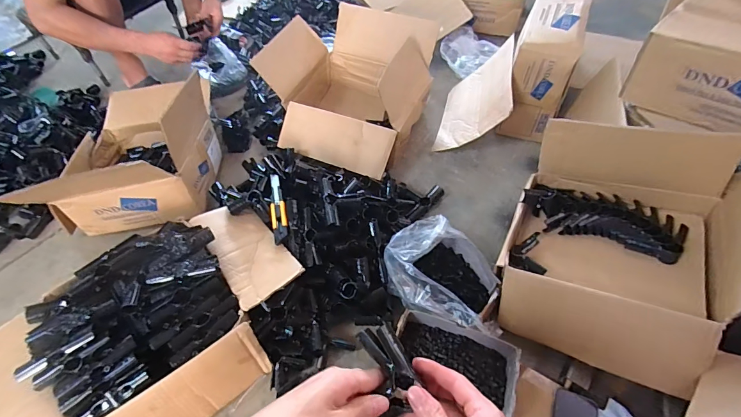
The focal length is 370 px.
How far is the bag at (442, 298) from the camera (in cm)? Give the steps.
Opposite edges: (393, 236), (500, 334)
Actual size parallel to the image plane ~ 29.7 cm
Size in the image = sqrt((500 - 393)**2 + (334 - 236)**2) = 145 px
Distance from the camera = focal length * actual size / size in the image = 370 * 29.7 / 145 = 75.8 cm
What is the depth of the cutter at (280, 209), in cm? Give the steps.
Opposite edges: (271, 174), (281, 242)
Actual size parallel to the image plane ~ 15.5 cm
Size in the image = sqrt((281 - 271)**2 + (242 - 174)**2) = 69 px
Distance from the camera = focal length * actual size / size in the image = 370 * 15.5 / 69 = 83.1 cm
